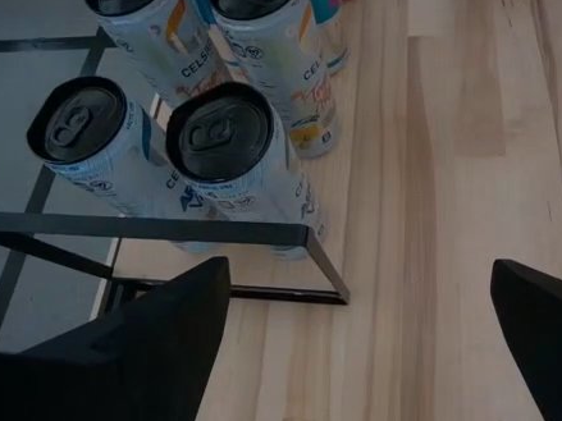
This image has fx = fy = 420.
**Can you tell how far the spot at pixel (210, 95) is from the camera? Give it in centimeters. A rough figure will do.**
21

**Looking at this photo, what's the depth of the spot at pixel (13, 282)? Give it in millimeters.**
1423

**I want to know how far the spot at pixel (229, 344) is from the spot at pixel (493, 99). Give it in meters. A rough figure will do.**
0.34

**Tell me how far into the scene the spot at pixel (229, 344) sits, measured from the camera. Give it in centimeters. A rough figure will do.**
36

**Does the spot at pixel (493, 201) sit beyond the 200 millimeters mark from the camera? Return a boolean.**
True

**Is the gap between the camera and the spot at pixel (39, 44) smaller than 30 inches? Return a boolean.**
False

